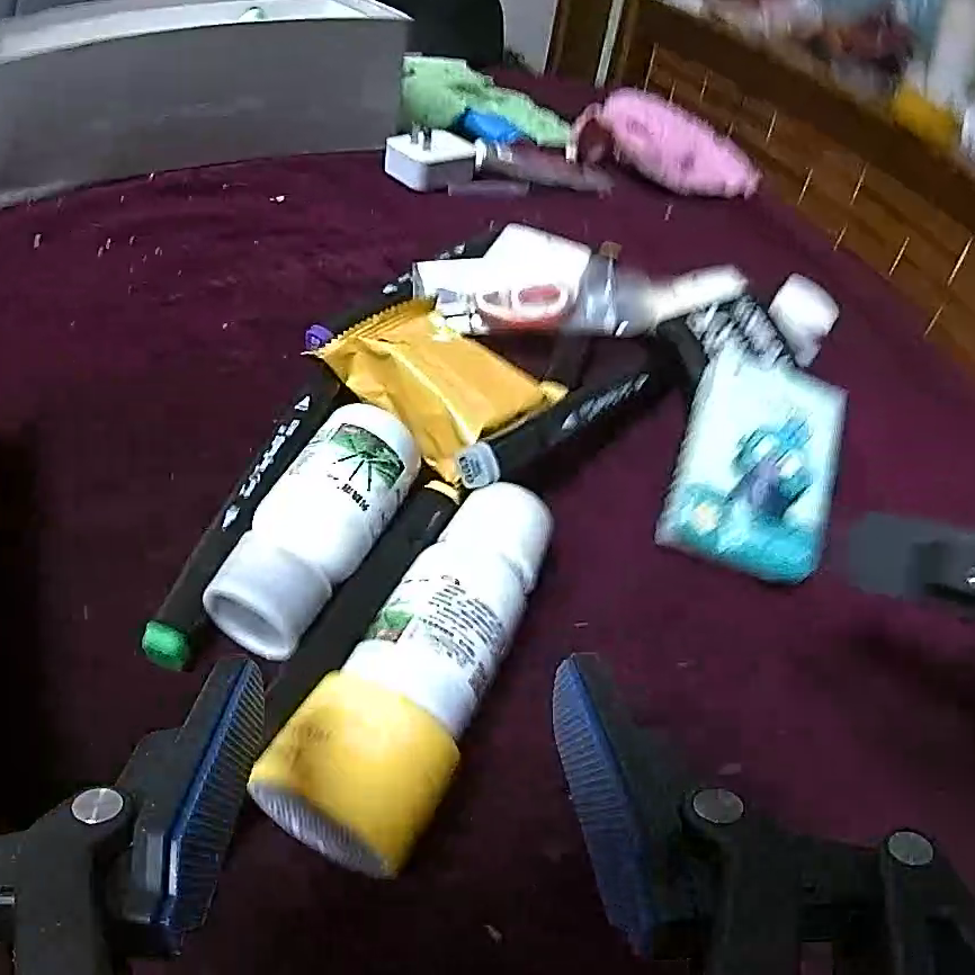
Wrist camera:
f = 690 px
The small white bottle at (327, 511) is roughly 3.3 cm across.
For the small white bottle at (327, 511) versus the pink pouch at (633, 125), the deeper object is the pink pouch.
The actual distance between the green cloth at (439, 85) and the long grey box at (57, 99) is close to 31.9 cm.
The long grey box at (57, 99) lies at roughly 30.2 cm from the camera.
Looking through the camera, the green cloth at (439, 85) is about 49.7 cm away.
